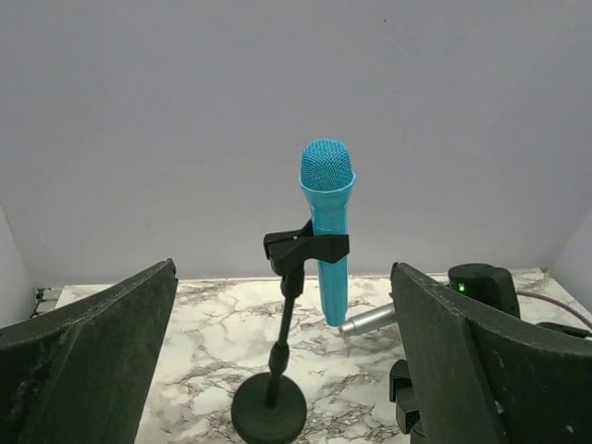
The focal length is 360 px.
Input: How far sideways must you move the gripper to be aligned with the black stand located at [268, 411]?
A: left: 3.6 cm B: right: 3.6 cm
Output: A
Input: On which side, left or right, of the fingers is the blue microphone located at [327, 178]?
A: right B: left
Output: A
Input: Tell me the along-axis distance from the gripper's tips to the black stand located at [268, 411].
A: 4.6 cm B: 9.0 cm
Output: A
